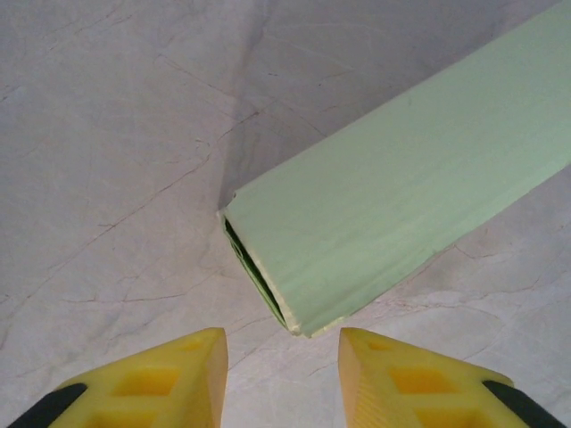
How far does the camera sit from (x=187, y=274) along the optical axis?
18.7 centimetres

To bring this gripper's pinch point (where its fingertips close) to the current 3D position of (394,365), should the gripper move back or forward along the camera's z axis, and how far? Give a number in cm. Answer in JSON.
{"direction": "back", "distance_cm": 2.2}

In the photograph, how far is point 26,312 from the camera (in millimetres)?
174

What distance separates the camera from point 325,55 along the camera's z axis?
19.6 cm

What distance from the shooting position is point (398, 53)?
0.204m

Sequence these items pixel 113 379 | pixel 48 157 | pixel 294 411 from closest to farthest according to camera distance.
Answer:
pixel 113 379, pixel 48 157, pixel 294 411

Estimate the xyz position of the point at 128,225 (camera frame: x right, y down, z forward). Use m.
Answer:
(-0.079, 0.005, 0.182)

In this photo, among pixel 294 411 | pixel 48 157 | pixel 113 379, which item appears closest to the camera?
pixel 113 379

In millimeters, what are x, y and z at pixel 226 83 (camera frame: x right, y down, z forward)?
(-29, -71, 188)

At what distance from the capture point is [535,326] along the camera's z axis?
22.6 cm

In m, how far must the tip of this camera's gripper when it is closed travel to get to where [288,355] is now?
0.115

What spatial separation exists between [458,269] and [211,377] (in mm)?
187

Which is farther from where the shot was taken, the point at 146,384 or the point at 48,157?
the point at 48,157

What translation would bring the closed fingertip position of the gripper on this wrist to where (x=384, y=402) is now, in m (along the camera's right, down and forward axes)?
(0.017, -0.003, -0.033)

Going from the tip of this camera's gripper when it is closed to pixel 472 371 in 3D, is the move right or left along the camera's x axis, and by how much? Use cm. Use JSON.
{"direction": "right", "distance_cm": 3.6}

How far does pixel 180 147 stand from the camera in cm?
18.5

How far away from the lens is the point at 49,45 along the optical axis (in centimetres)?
17.3

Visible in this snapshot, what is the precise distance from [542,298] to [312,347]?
0.156 m

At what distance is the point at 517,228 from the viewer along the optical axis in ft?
0.727

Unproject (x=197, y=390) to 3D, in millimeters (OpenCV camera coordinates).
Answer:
(-15, 33, 64)

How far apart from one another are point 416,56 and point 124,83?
6.50 inches

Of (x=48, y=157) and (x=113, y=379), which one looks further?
(x=48, y=157)

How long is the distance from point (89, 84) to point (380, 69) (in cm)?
15.8

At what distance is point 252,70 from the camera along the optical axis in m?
0.190

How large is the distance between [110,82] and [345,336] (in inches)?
6.64

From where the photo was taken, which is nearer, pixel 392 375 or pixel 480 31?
pixel 392 375

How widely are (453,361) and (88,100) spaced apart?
0.627 feet
